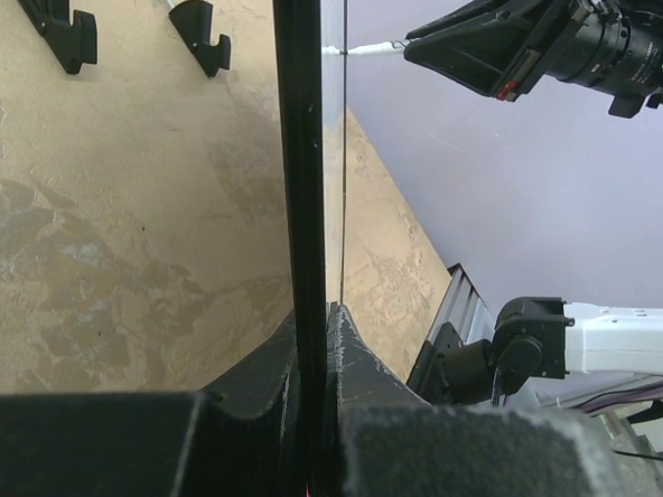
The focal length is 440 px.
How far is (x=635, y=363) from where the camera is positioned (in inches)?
15.33

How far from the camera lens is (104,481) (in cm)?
3.3

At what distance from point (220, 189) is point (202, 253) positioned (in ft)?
0.232

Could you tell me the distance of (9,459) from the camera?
0.110ft

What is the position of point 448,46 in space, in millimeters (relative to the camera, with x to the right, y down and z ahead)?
(93, -161, 341)

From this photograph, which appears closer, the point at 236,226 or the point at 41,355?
the point at 41,355

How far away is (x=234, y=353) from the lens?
0.975ft

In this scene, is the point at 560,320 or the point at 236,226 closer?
the point at 236,226

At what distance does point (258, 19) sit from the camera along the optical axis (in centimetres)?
58.2

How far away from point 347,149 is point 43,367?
48.5 cm

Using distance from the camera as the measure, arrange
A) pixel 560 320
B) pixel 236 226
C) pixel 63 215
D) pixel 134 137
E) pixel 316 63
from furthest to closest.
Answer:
1. pixel 560 320
2. pixel 236 226
3. pixel 134 137
4. pixel 63 215
5. pixel 316 63

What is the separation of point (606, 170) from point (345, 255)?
0.437m

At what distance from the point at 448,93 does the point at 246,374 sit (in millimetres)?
681

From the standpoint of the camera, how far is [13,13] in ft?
0.930

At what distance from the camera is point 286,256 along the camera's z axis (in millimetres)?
392

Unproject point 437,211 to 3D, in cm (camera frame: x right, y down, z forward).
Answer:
(18.2, -6.4, 74.3)

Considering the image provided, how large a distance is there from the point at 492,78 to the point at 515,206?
38.5 centimetres

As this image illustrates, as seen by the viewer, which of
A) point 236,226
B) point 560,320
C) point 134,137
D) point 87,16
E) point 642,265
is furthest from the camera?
point 642,265

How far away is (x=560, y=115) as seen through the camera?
628mm

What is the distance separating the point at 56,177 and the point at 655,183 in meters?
0.720

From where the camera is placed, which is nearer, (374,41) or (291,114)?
(291,114)

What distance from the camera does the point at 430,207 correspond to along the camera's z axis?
2.446 ft

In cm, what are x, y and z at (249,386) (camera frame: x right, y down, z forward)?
(-1.5, 2.5, 7.9)
